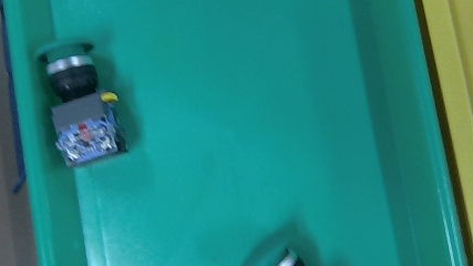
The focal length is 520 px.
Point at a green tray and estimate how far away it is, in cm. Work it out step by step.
Location: (245, 10)
Edges: (27, 172), (434, 114)
Apparent span = sqrt((434 - 27)**2 + (172 - 114)**2) = 411 px
Actual span ~ 24.7 cm
Depth = focal length * actual span / apparent span = 520 * 24.7 / 411 = 31.3 cm
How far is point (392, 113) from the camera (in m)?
0.329
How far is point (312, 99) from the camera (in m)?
0.334
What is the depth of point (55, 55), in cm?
32.1
